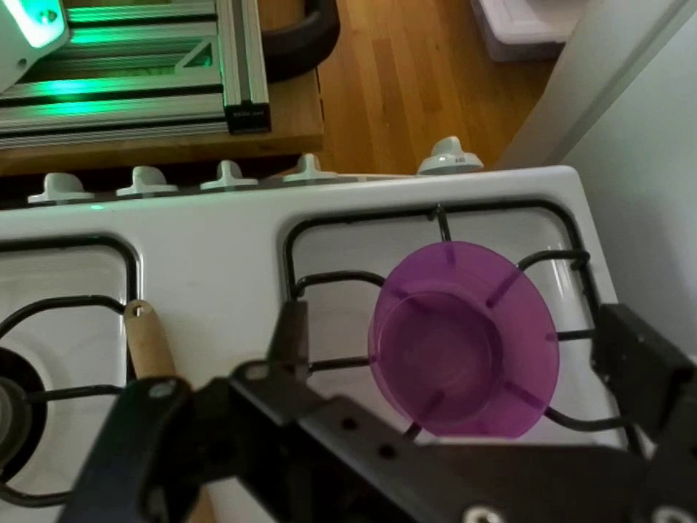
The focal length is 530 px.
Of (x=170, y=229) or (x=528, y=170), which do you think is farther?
(x=528, y=170)

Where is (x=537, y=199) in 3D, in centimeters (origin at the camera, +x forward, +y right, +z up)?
(42.4, 15.0, 4.9)

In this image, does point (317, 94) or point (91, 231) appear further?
point (317, 94)

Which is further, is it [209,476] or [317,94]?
[317,94]

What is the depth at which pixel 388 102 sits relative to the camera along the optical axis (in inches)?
61.99

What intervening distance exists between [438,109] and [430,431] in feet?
4.549

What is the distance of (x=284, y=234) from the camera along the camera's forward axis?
0.398 metres

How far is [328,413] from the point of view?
0.094 metres

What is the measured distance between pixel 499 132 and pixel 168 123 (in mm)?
1287

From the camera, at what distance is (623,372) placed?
0.142 metres

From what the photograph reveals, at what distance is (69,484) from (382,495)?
342 mm

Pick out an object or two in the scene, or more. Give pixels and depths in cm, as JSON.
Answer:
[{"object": "purple bowl", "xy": [452, 348], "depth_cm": 36.7}]

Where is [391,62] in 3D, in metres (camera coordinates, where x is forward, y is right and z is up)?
(1.624, 0.131, 0.608)

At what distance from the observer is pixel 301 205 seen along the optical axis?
404 mm

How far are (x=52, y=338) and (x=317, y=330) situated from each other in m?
0.187

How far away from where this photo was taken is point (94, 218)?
15.29 inches

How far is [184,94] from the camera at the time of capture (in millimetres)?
454

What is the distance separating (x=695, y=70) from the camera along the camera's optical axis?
42.0 centimetres
